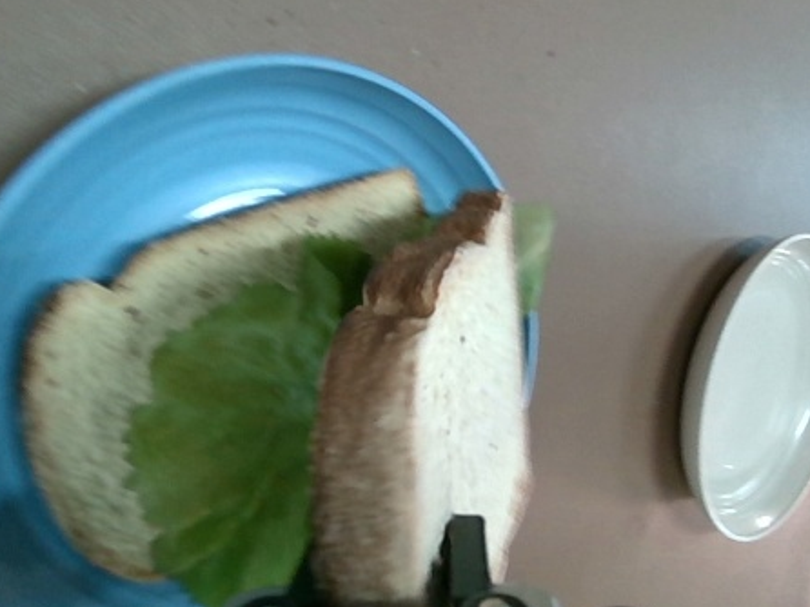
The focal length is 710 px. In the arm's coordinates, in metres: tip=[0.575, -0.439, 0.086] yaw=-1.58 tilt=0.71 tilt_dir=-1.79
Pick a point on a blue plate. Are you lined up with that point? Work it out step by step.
Blue plate: pixel (206, 139)
Where the gripper would land if lowered vertically: (290, 473)
Error right in the image ≈ -0.005 m
Error up in the image ≈ 0.096 m
Image right, in the arm's axes = (cos(yaw), sin(yaw)) = (cos(-1.58), sin(-1.58)) = (-0.009, -1.000)
Image up, in the arm's axes = (-sin(yaw), cos(yaw)) = (1.000, -0.009)
Move = error right × image right + error up × image up = -0.005 × (-0.009, -1.000) + 0.096 × (1.000, -0.009) = (0.096, 0.004) m
Target = tip + move = (0.575, -0.439) + (0.096, 0.004) = (0.671, -0.435) m
Distance to move = √(0.096² + 0.004²) = 0.096 m
Lined up (within 0.02 m)? 0.096 ≥ 0.02, so no
